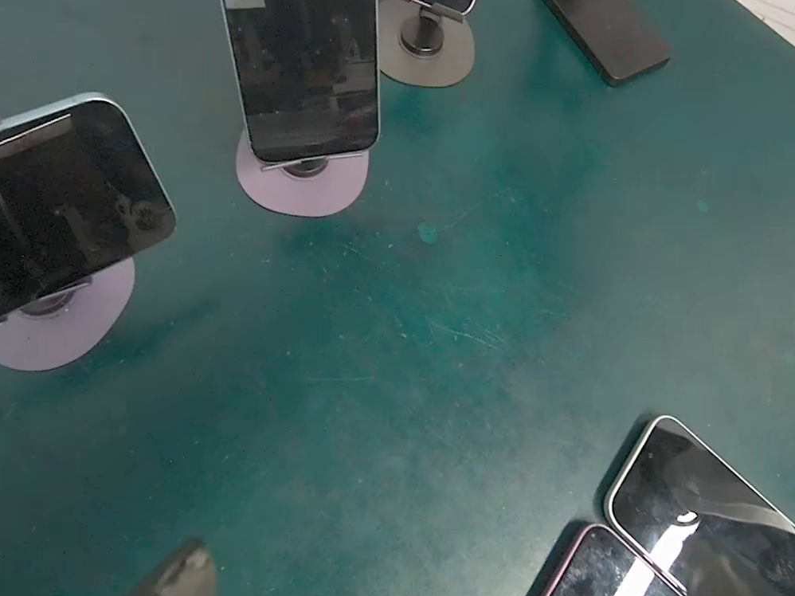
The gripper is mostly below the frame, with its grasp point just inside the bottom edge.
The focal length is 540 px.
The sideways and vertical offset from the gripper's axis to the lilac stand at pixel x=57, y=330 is 204 mm to the left and 69 mm down.
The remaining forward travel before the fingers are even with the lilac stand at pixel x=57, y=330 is 182 mm.
